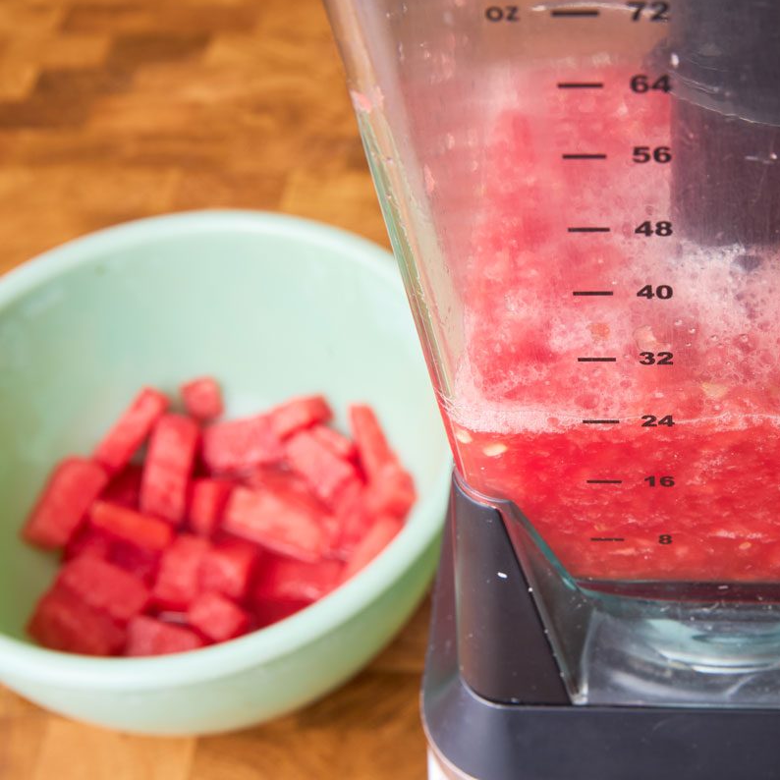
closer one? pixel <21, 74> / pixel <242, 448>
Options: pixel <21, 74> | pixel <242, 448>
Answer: pixel <242, 448>
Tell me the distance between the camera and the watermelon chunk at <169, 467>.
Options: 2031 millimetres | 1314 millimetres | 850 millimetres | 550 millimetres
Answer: 550 millimetres
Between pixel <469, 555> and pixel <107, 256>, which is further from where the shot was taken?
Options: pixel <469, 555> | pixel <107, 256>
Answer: pixel <107, 256>
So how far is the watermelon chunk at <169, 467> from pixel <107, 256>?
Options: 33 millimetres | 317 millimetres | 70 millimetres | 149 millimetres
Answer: 70 millimetres
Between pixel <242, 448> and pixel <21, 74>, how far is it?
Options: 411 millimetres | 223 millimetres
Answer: 223 millimetres
